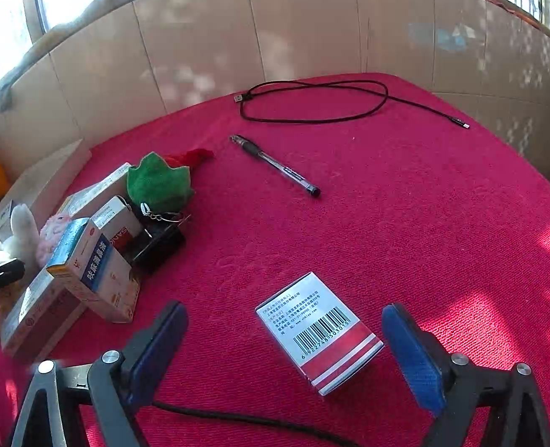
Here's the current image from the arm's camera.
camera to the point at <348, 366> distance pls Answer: around 86 mm
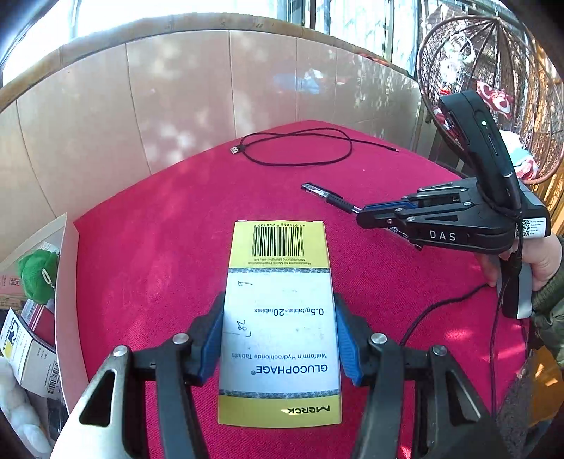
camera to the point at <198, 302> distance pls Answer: around 167 mm
